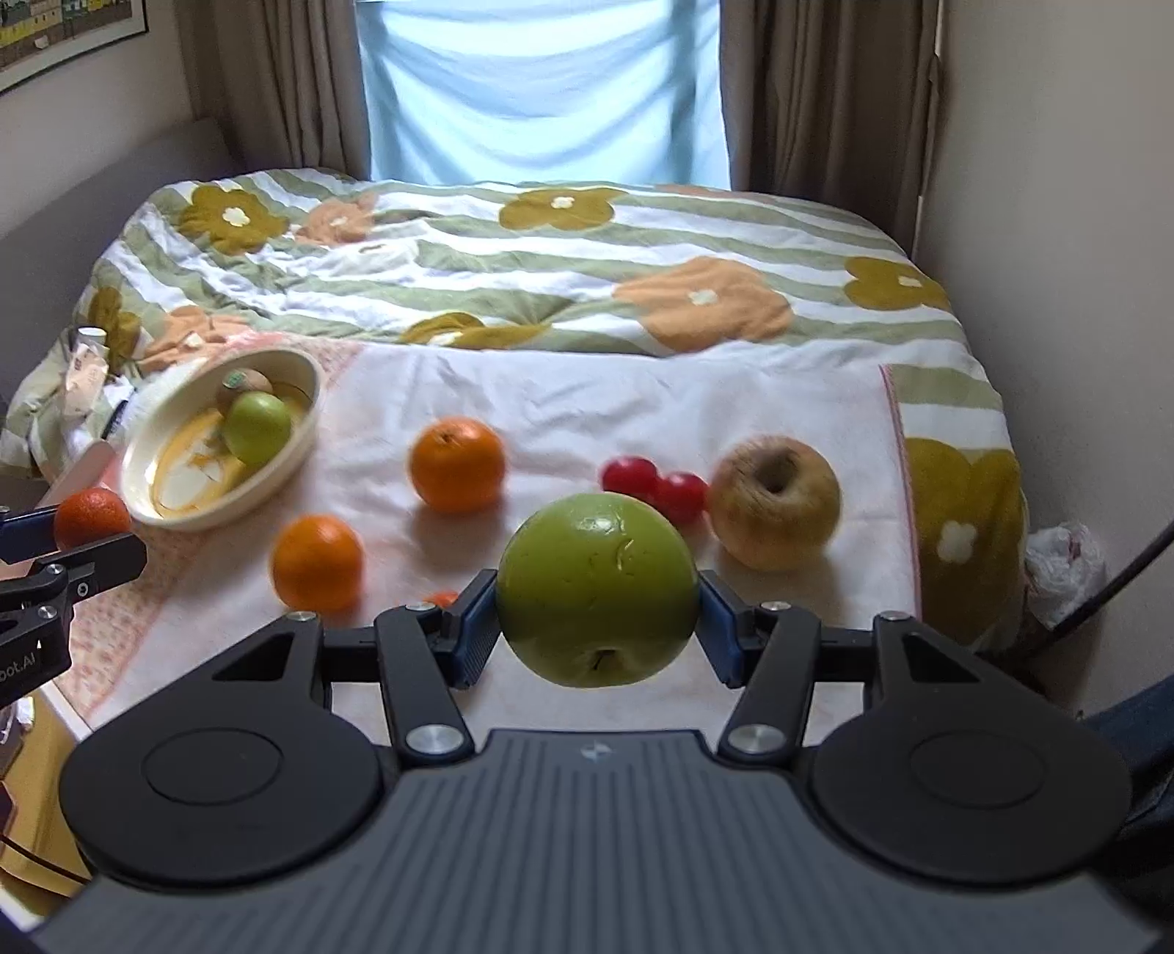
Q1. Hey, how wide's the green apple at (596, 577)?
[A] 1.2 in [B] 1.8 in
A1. B

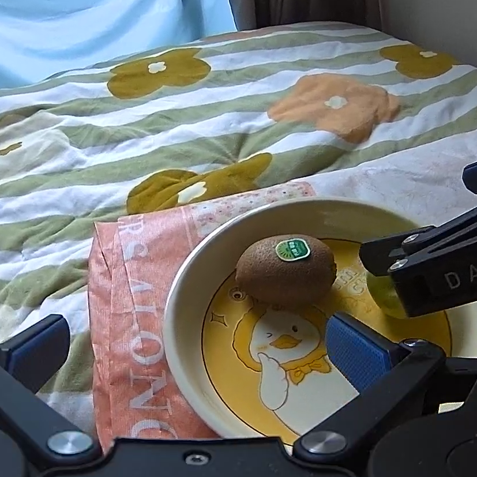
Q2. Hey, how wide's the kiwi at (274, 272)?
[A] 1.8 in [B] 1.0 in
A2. A

